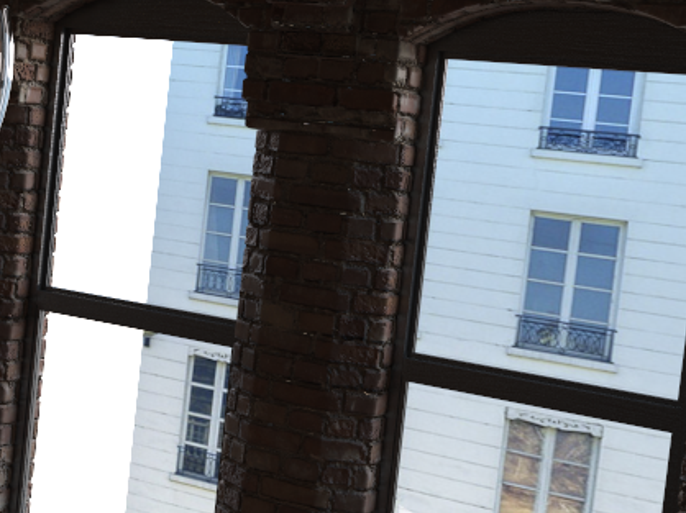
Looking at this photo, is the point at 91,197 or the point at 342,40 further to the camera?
the point at 91,197

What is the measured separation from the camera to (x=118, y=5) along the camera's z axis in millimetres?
5028

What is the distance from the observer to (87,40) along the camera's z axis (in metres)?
5.14

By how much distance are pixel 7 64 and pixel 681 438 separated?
2364 mm

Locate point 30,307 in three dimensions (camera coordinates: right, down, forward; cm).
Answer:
(-114, 19, 523)

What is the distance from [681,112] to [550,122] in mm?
384

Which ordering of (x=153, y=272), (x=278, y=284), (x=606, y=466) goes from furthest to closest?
(x=153, y=272) > (x=278, y=284) > (x=606, y=466)

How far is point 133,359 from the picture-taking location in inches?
198

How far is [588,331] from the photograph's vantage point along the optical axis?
4.32 meters

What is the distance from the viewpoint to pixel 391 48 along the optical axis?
171 inches

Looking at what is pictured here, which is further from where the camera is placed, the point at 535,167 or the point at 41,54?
the point at 41,54

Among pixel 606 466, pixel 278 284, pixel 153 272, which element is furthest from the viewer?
pixel 153 272

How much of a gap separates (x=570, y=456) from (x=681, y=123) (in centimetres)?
102

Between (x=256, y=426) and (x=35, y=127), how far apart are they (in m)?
1.41

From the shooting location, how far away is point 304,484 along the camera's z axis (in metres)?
4.55

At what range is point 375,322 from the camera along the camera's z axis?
449 centimetres

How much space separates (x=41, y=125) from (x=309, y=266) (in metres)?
1.28

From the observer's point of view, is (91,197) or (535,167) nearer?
(535,167)

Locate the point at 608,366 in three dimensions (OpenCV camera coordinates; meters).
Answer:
(0.76, 0.32, 4.30)

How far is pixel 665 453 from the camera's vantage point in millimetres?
4200

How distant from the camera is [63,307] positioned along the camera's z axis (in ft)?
16.9

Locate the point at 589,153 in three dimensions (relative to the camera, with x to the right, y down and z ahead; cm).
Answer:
(72, -30, 431)

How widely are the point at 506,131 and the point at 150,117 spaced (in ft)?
4.30
